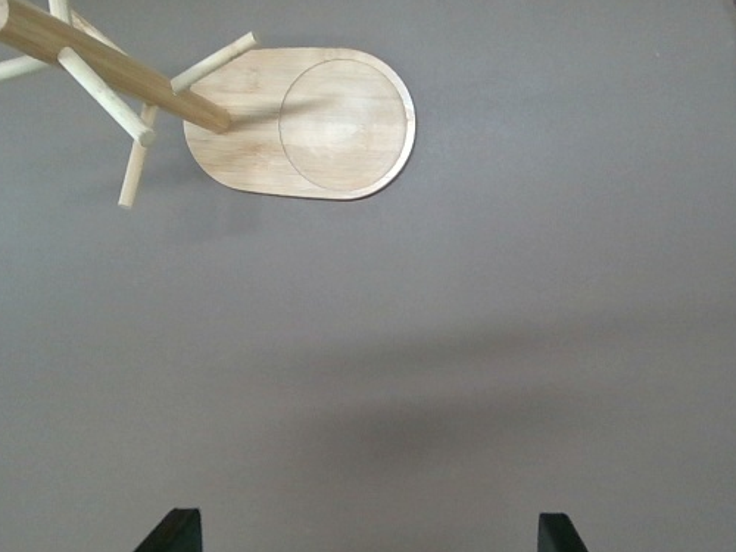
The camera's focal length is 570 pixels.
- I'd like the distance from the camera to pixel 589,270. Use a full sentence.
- Pixel 589,270 lies at roughly 53.4 centimetres from the camera.
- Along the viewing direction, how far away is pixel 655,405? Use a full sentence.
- From the lens, pixel 655,405 is about 53.9 centimetres away.
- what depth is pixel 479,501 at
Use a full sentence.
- In this image, the depth of pixel 479,501 is roughly 56.9 centimetres.
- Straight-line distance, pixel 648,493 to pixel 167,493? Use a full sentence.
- The distance separating pixel 648,493 and pixel 167,493 is roughly 50.1 centimetres.
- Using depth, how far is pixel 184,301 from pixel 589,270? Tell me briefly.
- Straight-line distance, pixel 184,301 to pixel 589,270: 40.0 centimetres.
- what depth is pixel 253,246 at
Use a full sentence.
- From where the picture was taken, pixel 253,246 is about 57.0 centimetres away.
